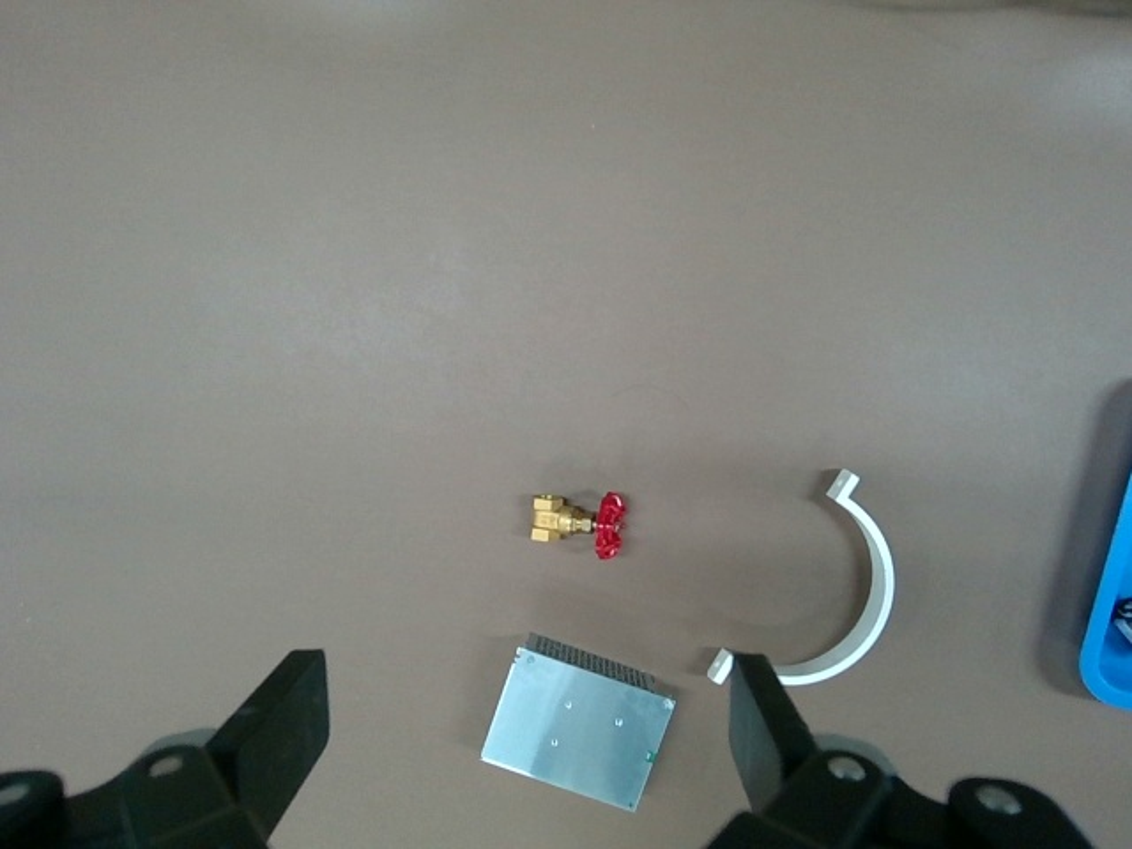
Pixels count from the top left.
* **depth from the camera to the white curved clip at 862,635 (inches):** 21.3
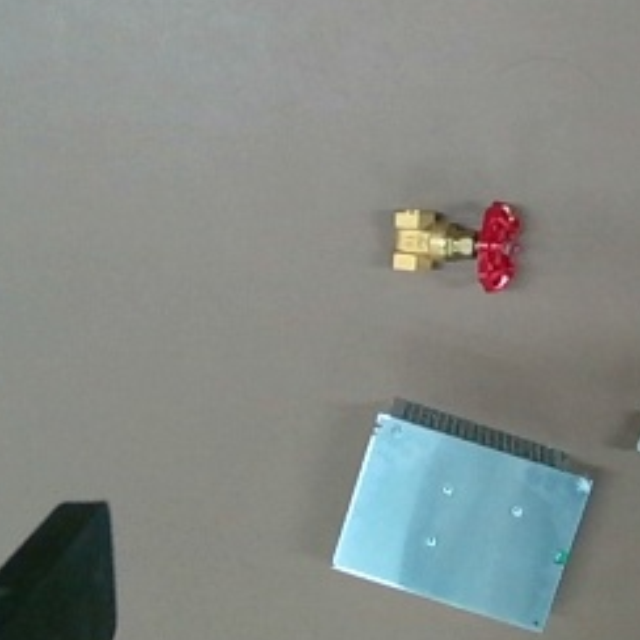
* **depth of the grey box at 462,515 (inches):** 23.1
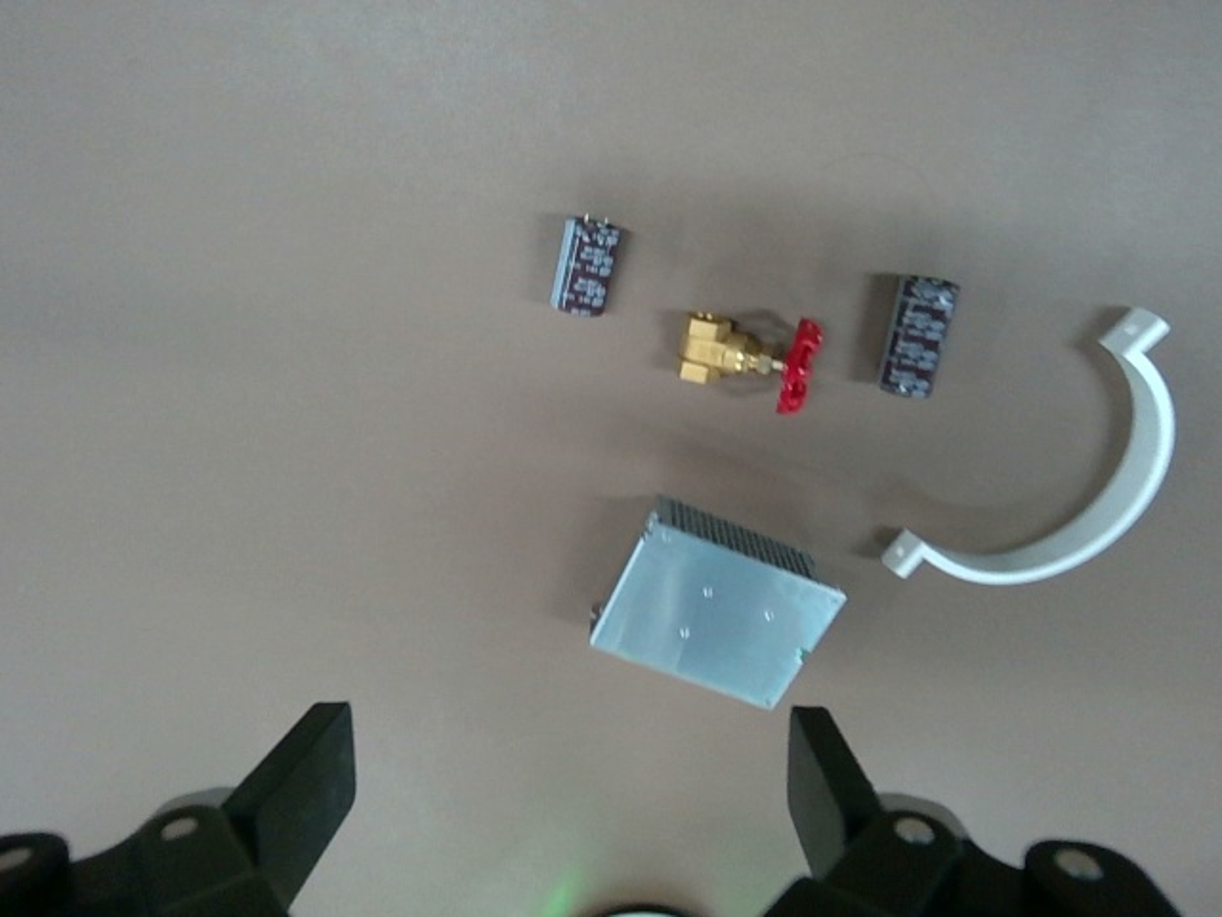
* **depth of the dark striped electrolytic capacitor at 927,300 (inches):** 15.1
